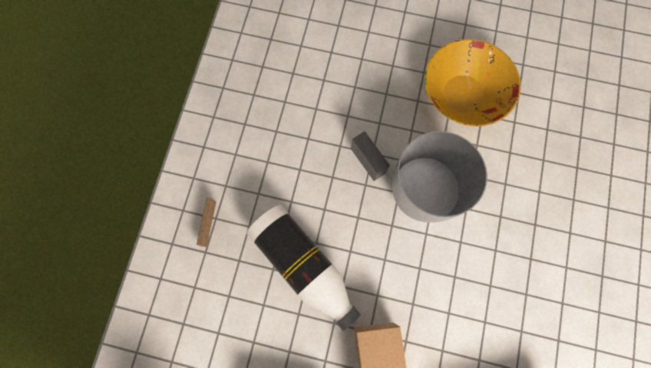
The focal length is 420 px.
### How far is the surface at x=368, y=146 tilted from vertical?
~90 deg

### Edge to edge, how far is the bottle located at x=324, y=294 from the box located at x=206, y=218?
~6 cm

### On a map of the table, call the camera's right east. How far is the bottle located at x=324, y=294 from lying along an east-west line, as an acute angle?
~49 deg

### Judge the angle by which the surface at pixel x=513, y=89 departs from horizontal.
~51 deg

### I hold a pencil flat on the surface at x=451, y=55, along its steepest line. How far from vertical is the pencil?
~41 deg

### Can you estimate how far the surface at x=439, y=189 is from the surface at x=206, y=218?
~31 cm

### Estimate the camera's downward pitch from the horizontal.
~77 deg

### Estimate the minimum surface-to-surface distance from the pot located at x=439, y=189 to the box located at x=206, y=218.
~24 cm

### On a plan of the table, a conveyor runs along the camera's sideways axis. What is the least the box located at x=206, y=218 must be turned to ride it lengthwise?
~82 deg

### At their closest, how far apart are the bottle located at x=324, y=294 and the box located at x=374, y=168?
~12 cm

